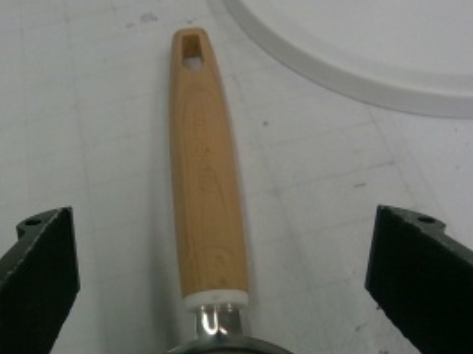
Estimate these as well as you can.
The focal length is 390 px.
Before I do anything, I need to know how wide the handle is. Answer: Roughly 0.02 metres
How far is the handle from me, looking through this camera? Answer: Roughly 0.13 metres
